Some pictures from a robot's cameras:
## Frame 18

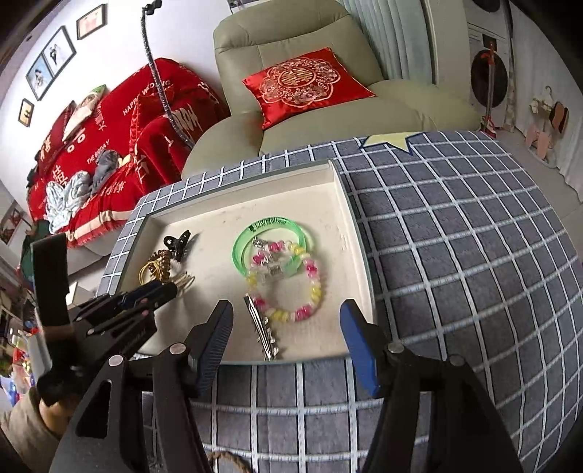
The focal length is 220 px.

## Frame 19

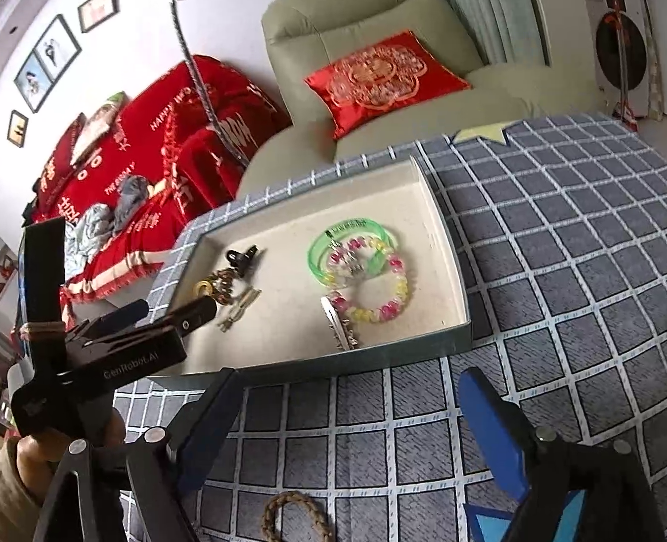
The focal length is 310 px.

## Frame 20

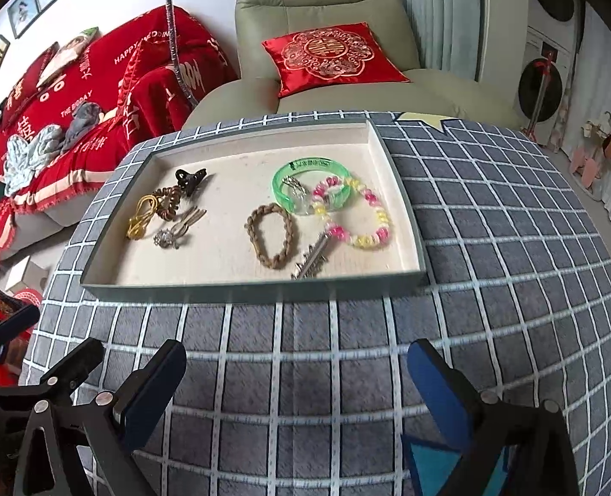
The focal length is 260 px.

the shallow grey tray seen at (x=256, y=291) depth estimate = 16.9 centimetres
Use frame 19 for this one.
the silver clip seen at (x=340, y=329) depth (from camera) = 21.9 centimetres
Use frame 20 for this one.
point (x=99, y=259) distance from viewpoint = 20.5 centimetres
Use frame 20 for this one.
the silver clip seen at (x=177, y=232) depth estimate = 23.6 centimetres
